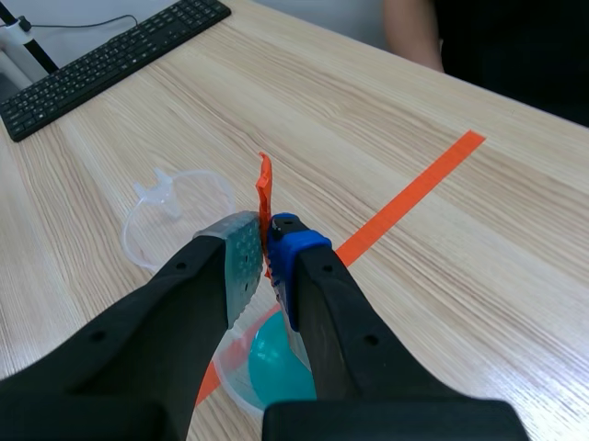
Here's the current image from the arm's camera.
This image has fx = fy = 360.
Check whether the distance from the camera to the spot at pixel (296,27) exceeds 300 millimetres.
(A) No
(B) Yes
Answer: B
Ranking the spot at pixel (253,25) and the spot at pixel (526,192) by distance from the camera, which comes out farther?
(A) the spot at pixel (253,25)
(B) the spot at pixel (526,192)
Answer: A
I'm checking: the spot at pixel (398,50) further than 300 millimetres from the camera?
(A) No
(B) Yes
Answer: B
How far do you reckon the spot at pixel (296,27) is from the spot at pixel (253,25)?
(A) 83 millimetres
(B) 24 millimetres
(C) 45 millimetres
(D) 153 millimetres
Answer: A
